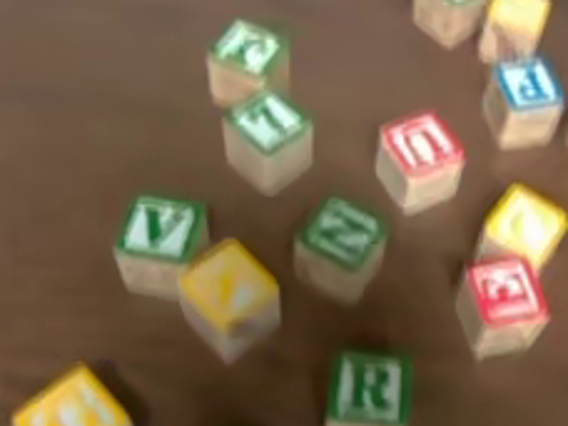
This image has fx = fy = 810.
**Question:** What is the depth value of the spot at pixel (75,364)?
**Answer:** Looks like 349 mm.

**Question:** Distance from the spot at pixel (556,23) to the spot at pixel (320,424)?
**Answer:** Around 277 mm.

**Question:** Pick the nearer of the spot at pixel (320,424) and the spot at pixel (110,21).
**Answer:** The spot at pixel (320,424) is closest.

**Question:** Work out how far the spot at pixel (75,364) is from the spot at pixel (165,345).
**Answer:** Close to 35 mm.

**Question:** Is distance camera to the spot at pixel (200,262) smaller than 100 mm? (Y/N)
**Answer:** N

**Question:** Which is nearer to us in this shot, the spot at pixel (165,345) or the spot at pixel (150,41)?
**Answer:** The spot at pixel (165,345) is closer.

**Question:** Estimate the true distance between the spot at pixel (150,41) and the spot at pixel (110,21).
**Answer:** I'd say 25 mm.

